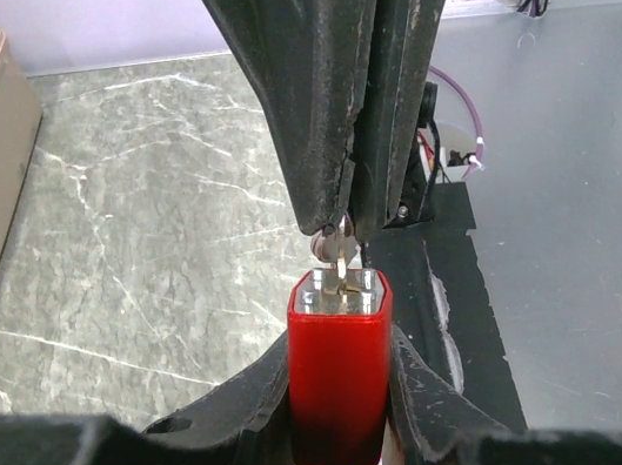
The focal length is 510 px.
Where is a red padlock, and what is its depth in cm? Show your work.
Position in the image: (340, 312)
Endpoints: (290, 368), (389, 370)
Span in pixels = √((389 - 290)² + (370 - 368)²) = 99 px
Actual span ≈ 1.7 cm
Distance from the camera = focal length × actual span / span in pixels = 510 × 1.7 / 99 = 8.8 cm
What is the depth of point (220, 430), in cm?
7.3
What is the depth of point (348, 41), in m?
0.076
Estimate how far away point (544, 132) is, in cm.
62.4
